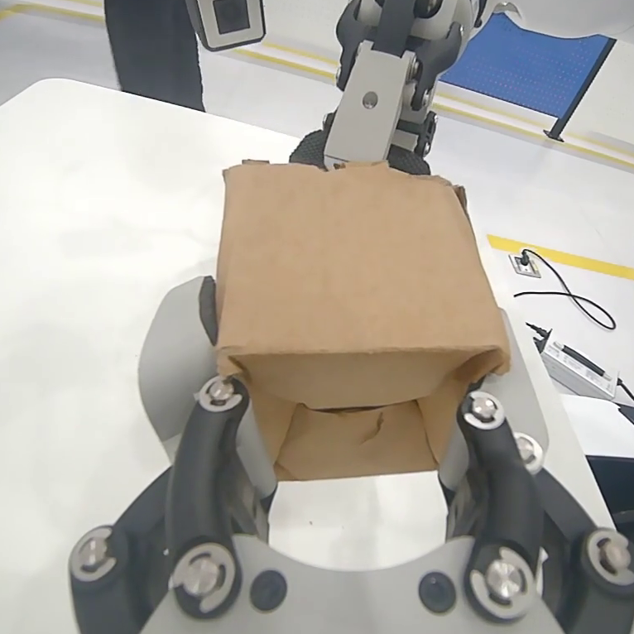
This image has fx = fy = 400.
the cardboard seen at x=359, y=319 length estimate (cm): 10.3
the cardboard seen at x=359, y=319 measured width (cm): 7.0
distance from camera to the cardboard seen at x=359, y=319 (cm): 9.8
